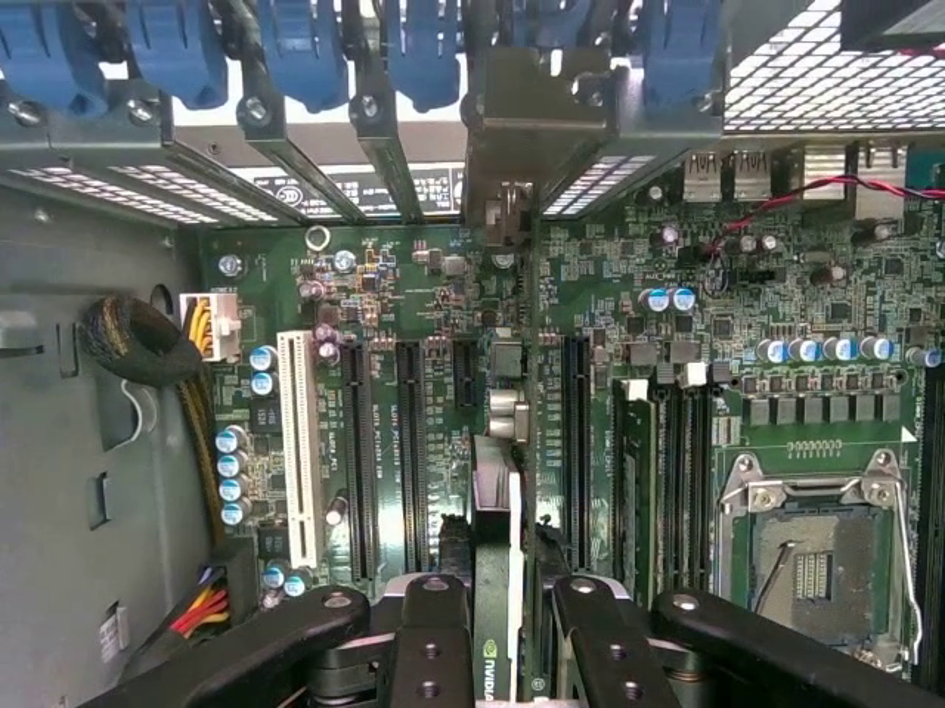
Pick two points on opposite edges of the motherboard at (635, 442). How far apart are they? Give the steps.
Physical size ≈ 27.3 cm
Edge pixels: (220, 467), (927, 425)
Size in pixels = √((927 - 220)² + (467 - 425)²) = 708 px
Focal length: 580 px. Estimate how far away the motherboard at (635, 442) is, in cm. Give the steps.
Depth = focal length · physical size / size in pixels = 580 · 27.3 / 708 = 22.4 cm
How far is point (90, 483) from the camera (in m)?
0.16
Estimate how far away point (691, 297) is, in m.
0.21
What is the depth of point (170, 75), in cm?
9.2
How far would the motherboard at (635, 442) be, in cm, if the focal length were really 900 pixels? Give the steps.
Depth = focal length · physical size / size in pixels = 900 · 27.3 / 708 = 34.7 cm
